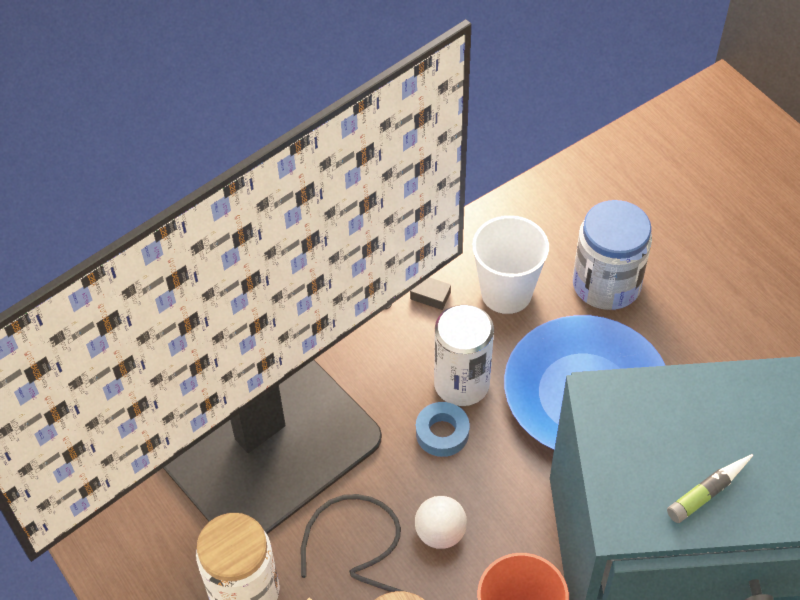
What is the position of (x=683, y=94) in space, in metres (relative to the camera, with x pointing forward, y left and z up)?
(1.866, -0.391, 0.284)

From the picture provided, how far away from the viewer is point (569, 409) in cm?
134.3

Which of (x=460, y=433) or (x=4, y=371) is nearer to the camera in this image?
(x=4, y=371)

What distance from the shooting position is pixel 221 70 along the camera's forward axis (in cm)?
310.4

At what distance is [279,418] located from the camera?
1541 mm

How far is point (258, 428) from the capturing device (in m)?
1.522

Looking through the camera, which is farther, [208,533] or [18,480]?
[208,533]

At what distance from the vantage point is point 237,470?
153.2cm

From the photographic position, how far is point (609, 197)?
176.3 cm

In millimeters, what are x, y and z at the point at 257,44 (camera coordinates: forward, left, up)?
(3150, 332, 595)

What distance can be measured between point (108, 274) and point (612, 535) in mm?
515

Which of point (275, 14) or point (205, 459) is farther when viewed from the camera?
point (275, 14)

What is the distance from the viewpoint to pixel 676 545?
48.92 inches

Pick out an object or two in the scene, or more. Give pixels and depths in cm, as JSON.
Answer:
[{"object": "ball", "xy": [440, 522], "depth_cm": 144.3}, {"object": "jar", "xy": [612, 254], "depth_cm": 157.0}]

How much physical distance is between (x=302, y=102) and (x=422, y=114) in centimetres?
176.6

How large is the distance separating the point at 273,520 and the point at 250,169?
0.476m

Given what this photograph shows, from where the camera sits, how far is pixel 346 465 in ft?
5.030

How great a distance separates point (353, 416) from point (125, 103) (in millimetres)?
1686
